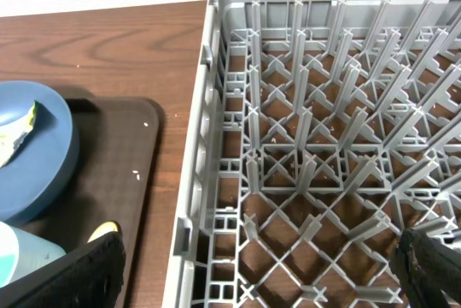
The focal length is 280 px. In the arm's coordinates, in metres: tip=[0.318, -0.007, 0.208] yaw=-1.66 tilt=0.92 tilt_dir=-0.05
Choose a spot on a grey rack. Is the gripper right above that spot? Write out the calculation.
Grey rack: at (422, 72)
Going straight down, the gripper lands at: (265, 284)
Gap right in the picture ≈ 0.210 m
Gap up in the picture ≈ 0.252 m
Picture right, in the arm's axes = (cos(yaw), sin(yaw)) = (cos(-1.66), sin(-1.66)) = (-0.089, -0.996)
Picture up, in the arm's axes = (-sin(yaw), cos(yaw)) = (0.996, -0.089)
Move = gap right · picture right + gap up · picture up = 0.210 · (-0.089, -0.996) + 0.252 · (0.996, -0.089) = (0.232, -0.232) m
New position = tip + move = (0.318, -0.007) + (0.232, -0.232) = (0.550, -0.239) m
Length of the move = √(0.232² + (-0.232)²) = 0.328 m
Lined up (within 0.02 m)? 0.328 ≥ 0.02, so no
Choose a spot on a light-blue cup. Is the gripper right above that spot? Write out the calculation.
Light-blue cup: at (20, 251)
Going straight down, the gripper lands at: (265, 284)
Gap right in the picture ≈ -0.204 m
Gap up in the picture ≈ 0.020 m
Picture right, in the arm's axes = (cos(yaw), sin(yaw)) = (cos(-1.66), sin(-1.66)) = (-0.089, -0.996)
Picture up, in the arm's axes = (-sin(yaw), cos(yaw)) = (0.996, -0.089)
Move = gap right · picture right + gap up · picture up = -0.204 · (-0.089, -0.996) + 0.020 · (0.996, -0.089) = (0.038, 0.201) m
New position = tip + move = (0.318, -0.007) + (0.038, 0.201) = (0.356, 0.194) m
Length of the move = √(0.038² + 0.201²) = 0.205 m
Lined up (within 0.02 m)? 0.205 ≥ 0.02, so no
